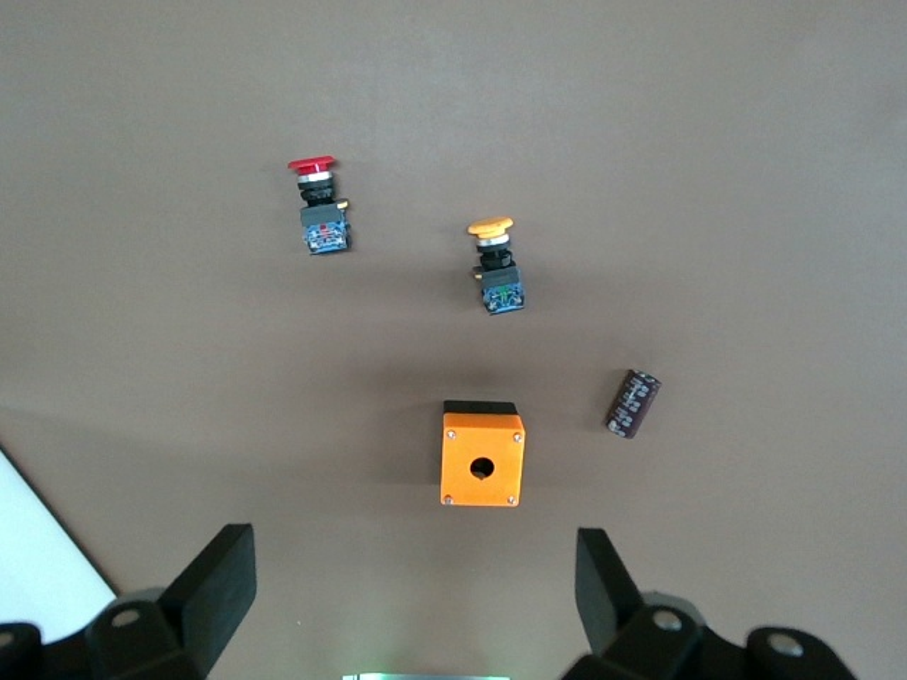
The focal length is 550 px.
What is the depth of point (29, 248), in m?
0.481
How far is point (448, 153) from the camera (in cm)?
47.1
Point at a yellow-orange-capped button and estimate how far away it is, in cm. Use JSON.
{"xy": [496, 261], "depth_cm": 47.5}
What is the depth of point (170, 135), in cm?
45.8
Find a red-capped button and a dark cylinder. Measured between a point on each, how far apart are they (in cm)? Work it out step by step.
Red-capped button: pixel (322, 206), depth: about 45.6 cm
Dark cylinder: pixel (634, 404), depth: about 52.1 cm
Difference in the image plane: about 33.0 cm
Depth difference = 52.1 - 45.6 = 6.5 cm
Total distance = sqrt(difference in the image plane^2 + depth difference^2) = sqrt(33.0^2 + 6.5^2) = 33.6 cm
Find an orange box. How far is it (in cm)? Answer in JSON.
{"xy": [482, 456], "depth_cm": 48.9}
